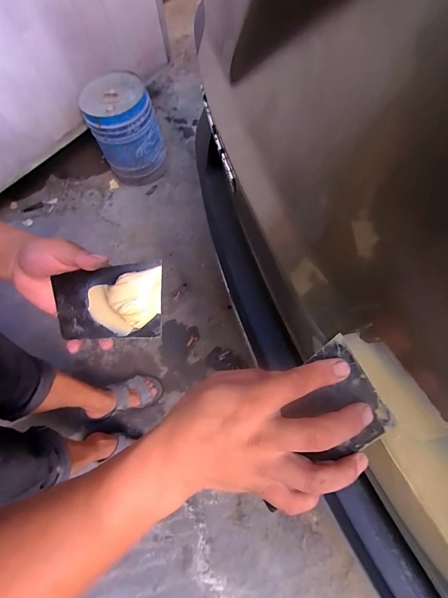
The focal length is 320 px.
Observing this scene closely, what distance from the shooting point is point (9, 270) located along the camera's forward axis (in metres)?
0.348

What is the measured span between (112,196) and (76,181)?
0.217m

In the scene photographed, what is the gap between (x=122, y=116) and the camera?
112.0 centimetres

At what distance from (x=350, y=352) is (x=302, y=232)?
33.7cm

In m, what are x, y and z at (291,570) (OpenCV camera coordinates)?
(0.183, 0.737, 0.860)

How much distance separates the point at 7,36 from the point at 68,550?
1388 mm

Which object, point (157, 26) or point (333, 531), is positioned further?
point (157, 26)

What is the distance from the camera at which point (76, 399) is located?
873 millimetres

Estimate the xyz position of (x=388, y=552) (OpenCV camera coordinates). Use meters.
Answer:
(0.176, 0.271, 0.338)

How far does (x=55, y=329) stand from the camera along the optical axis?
45.55 inches

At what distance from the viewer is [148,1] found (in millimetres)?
1141

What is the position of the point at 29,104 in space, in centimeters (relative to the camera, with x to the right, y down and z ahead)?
(-70.0, -70.0, 113.7)

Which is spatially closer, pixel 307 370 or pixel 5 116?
pixel 307 370

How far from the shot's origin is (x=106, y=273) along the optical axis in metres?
0.309

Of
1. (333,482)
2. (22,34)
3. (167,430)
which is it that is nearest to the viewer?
(333,482)

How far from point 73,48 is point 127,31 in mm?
204

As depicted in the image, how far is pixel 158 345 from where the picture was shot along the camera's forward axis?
3.762 ft

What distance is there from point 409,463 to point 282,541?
0.911 m

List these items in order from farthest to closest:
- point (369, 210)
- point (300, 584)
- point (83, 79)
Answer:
point (83, 79)
point (300, 584)
point (369, 210)

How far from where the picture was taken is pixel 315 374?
0.234 m

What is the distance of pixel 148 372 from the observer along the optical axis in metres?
1.088

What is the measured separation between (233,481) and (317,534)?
36.50 inches

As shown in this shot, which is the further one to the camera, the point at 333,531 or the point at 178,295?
the point at 178,295
